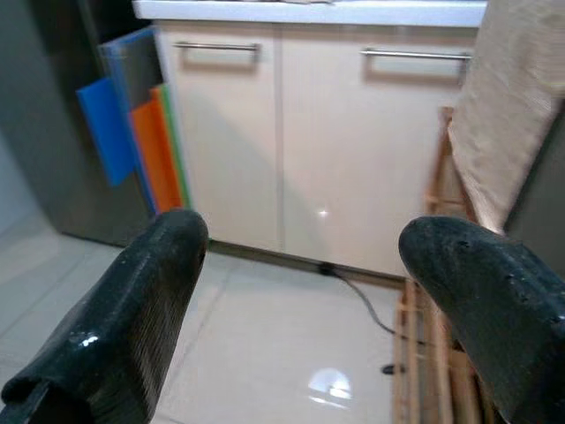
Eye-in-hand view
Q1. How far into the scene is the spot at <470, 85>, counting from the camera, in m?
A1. 0.504

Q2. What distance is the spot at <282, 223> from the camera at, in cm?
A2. 101.5

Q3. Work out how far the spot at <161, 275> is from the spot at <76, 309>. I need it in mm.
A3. 16

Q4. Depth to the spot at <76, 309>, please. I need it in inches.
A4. 2.4

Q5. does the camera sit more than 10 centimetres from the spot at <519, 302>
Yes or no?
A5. No.

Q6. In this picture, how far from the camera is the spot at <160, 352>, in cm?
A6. 7.2

